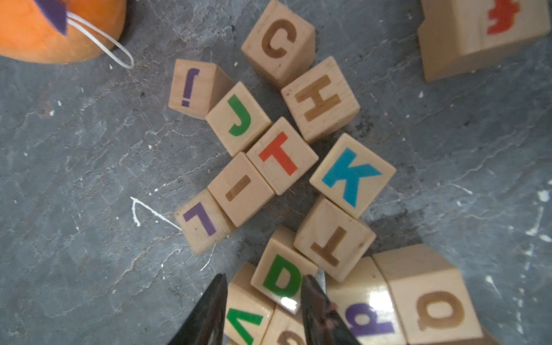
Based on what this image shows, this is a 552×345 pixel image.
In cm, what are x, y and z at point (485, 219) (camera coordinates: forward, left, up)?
(10.5, -12.0, -2.4)

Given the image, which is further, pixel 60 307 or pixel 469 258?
pixel 60 307

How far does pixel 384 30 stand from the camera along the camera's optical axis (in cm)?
11.4

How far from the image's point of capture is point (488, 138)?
0.341 feet

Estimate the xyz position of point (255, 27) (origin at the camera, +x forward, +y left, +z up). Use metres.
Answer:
(0.104, 0.006, 0.073)

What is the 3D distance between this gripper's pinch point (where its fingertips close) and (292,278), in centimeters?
1.7

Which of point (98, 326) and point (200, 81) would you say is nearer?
point (200, 81)

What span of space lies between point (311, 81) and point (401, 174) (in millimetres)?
75

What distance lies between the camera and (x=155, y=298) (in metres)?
0.17

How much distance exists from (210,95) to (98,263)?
190 millimetres

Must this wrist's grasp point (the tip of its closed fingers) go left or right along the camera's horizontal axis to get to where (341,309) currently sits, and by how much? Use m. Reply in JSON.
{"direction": "right", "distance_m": 0.038}

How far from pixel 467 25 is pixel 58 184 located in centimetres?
32.3

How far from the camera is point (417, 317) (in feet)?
0.29

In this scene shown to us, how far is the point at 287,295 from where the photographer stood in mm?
106

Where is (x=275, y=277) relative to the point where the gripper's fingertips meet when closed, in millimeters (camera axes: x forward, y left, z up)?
(12, -4, -4)

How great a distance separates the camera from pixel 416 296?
0.09 metres

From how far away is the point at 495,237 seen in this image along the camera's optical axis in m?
0.10

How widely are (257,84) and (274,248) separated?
0.333ft

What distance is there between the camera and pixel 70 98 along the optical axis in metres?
0.18

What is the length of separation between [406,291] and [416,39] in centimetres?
12.6

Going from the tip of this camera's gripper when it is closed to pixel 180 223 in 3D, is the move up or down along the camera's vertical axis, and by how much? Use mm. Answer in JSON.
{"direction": "up", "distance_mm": 21}

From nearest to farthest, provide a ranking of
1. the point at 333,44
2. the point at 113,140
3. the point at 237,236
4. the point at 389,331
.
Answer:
the point at 389,331 < the point at 333,44 < the point at 237,236 < the point at 113,140

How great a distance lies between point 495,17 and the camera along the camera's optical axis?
7.9 centimetres

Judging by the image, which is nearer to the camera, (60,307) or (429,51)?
(429,51)

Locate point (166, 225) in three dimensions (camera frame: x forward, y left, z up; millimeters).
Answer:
(161, 83, -41)

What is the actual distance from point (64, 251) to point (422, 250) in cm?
30.6

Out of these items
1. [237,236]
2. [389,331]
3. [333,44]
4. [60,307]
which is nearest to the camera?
[389,331]
